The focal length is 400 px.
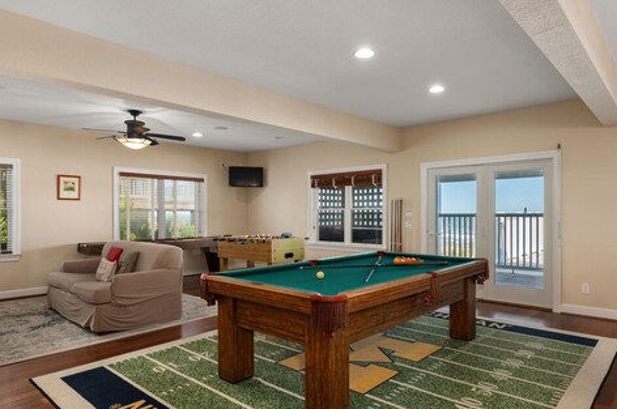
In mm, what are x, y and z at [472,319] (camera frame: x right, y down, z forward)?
(1589, 1114, 3756)

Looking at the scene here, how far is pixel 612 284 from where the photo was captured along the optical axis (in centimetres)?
443

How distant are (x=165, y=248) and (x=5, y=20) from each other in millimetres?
2727

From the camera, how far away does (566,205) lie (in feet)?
15.6

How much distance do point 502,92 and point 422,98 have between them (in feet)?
2.88

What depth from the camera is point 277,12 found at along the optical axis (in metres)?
2.79

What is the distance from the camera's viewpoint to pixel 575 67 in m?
2.71

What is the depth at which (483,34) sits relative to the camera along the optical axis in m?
3.03

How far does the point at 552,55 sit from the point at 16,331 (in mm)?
5420

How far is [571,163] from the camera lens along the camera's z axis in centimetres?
471

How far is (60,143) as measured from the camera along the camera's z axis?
21.2 ft

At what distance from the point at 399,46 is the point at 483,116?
273cm

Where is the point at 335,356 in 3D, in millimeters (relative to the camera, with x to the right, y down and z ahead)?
(160, 893, 2316)

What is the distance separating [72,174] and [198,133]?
2.06 m

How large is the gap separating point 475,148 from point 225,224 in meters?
5.29

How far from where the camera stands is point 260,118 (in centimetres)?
447

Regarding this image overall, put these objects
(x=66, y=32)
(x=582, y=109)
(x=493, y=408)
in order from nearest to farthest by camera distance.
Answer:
(x=493, y=408)
(x=66, y=32)
(x=582, y=109)

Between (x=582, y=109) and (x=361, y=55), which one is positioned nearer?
(x=361, y=55)

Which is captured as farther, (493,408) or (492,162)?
(492,162)

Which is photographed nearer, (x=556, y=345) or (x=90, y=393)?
(x=90, y=393)

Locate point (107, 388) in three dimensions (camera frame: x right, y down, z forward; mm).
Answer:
(-1402, 1295, 2832)

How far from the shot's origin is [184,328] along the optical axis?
14.2 feet

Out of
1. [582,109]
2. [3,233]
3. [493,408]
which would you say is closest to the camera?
[493,408]
